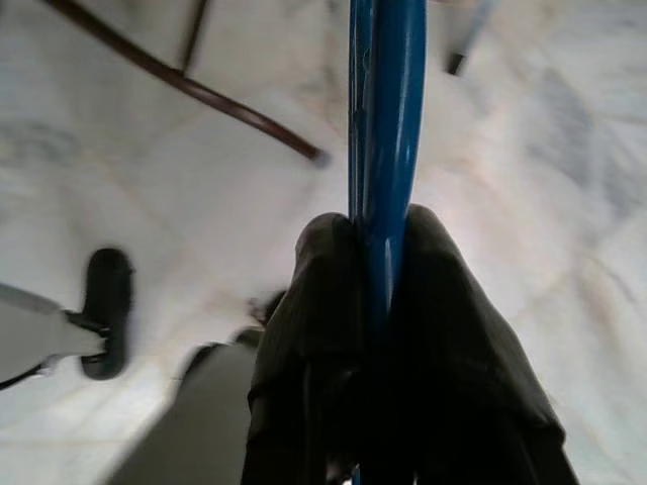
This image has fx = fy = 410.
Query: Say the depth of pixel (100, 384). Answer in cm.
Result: It's roughly 61.0 cm from the lens.
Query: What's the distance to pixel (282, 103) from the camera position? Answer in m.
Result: Looks like 0.626 m.
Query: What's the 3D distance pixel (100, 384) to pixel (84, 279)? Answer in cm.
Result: Just about 16.0 cm.
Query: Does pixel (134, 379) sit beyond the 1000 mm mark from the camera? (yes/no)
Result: no
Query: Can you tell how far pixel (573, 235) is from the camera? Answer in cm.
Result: 62.7 cm from the camera.
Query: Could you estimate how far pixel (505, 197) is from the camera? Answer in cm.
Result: Its depth is about 62.6 cm.
